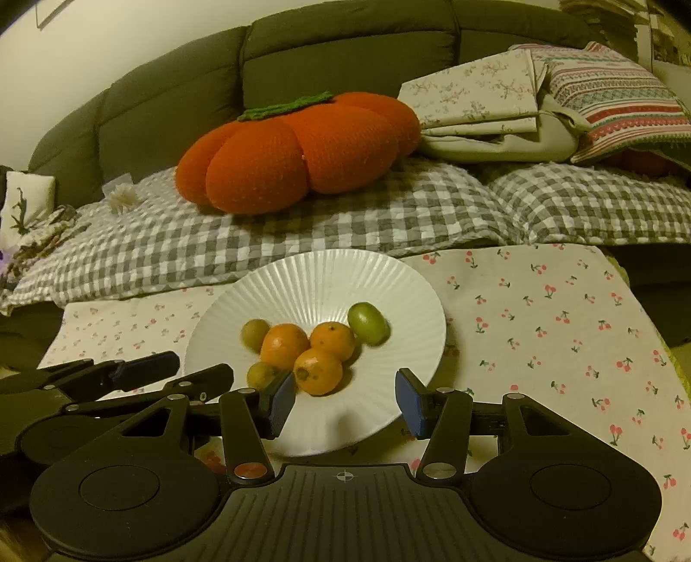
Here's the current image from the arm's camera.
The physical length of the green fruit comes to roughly 3.9 centimetres.
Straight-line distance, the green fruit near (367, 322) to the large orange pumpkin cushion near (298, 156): 19.9 centimetres.
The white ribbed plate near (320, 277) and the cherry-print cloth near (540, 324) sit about 21.2 centimetres from each other.
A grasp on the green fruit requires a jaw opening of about 2.7 centimetres.
